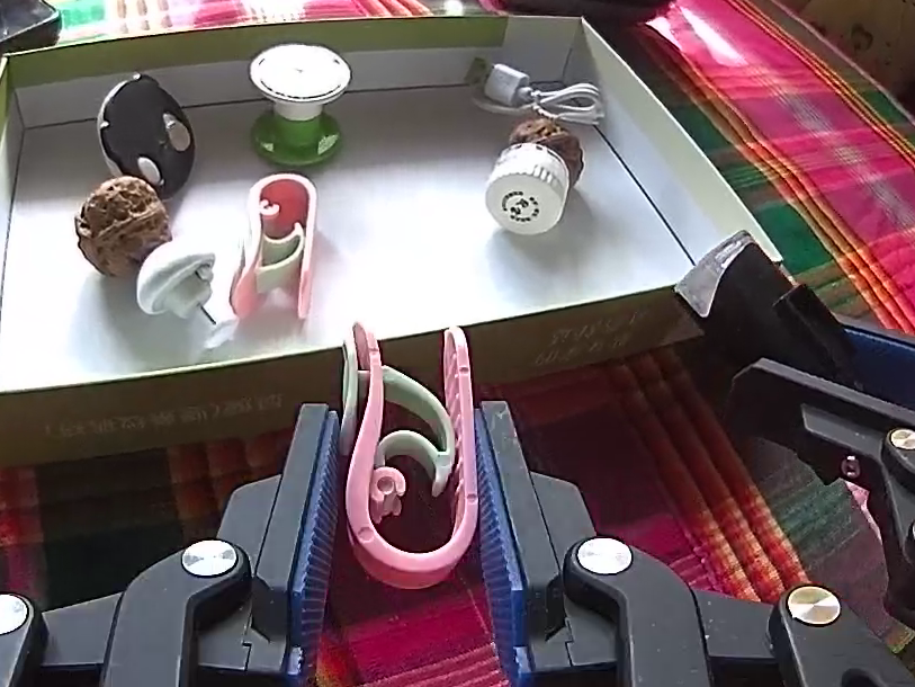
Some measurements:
Query: Suppose scene points in front of the lens get negative z values. Which object's z is the minimum of the two, the pink clip seen at <454, 445> or the white cap seen at <528, 186>?
Result: The white cap.
Query: In a camera coordinate system whose z axis points into the scene, would the pink clip seen at <454, 445> sit at a higher z than the white cap seen at <528, 186>?
Result: No.
Query: To drag a selection box from the center of the white cap seen at <528, 186> to the center of the pink clip seen at <454, 445> in top-origin pixel coordinates, would the y displacement be negative or positive?
Result: Positive.
